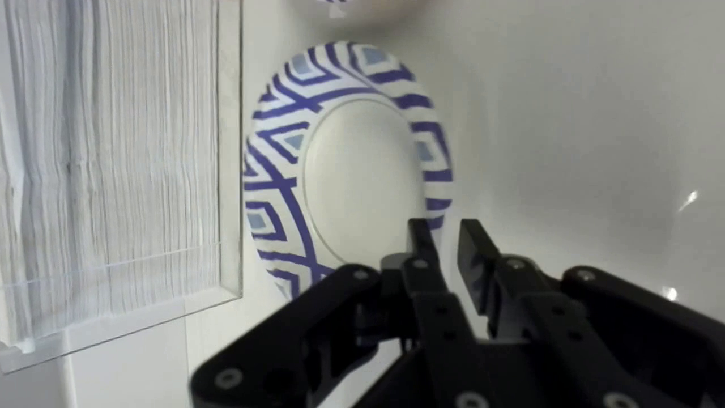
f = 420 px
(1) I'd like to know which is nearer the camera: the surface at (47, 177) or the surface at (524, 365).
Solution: the surface at (524, 365)
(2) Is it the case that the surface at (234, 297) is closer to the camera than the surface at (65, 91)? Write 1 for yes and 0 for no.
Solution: 0
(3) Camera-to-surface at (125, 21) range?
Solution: 26.6 centimetres
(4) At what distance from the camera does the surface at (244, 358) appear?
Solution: 8.7 centimetres
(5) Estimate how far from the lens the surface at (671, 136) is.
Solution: 14.5 centimetres
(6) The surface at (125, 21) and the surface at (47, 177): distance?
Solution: 11.0 centimetres
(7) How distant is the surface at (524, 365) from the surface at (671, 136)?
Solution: 10.9 centimetres
